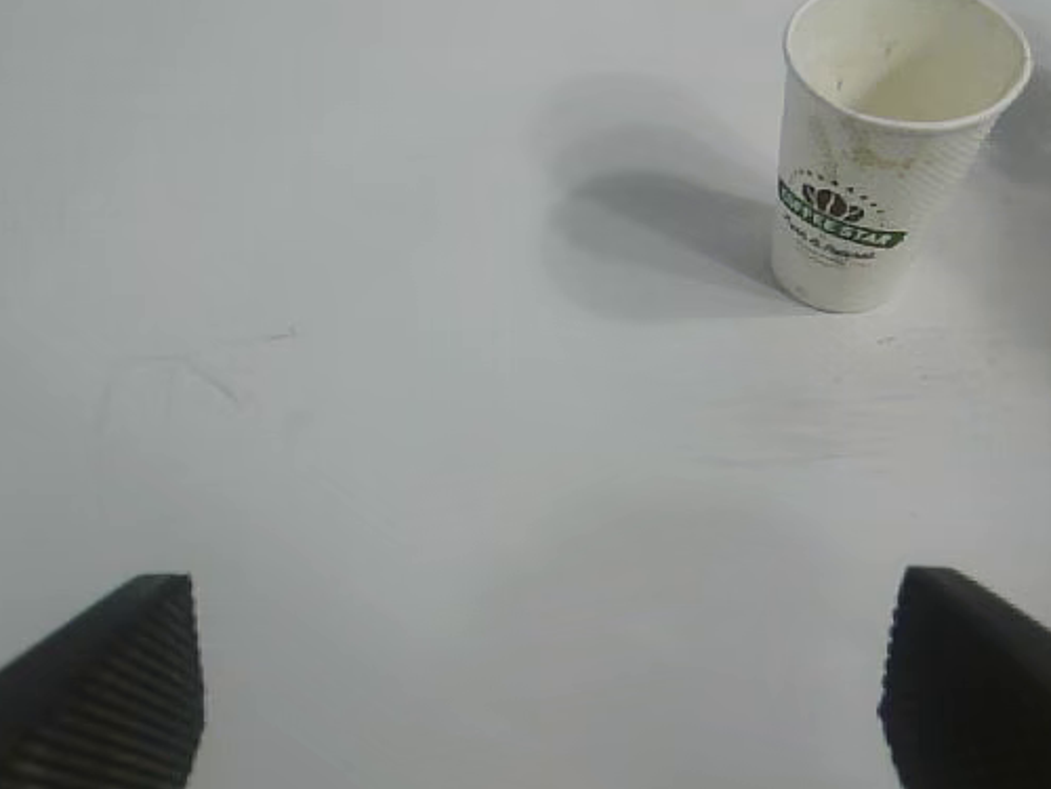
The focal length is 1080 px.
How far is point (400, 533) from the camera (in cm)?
40.5
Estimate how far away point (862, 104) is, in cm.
43.5
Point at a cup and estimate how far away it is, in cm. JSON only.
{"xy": [890, 135], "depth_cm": 36.9}
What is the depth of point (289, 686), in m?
0.370
